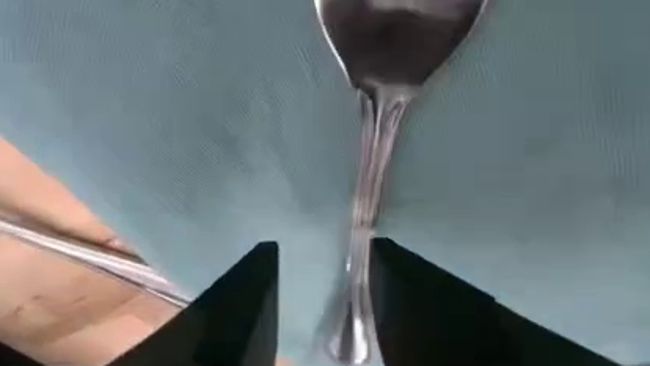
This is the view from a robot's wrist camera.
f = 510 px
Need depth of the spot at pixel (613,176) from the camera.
0.101m
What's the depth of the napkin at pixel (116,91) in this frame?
0.104m
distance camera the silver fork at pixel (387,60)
0.090m
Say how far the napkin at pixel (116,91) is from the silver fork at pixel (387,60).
0.057m
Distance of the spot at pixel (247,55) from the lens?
0.094m
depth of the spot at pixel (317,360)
0.170m
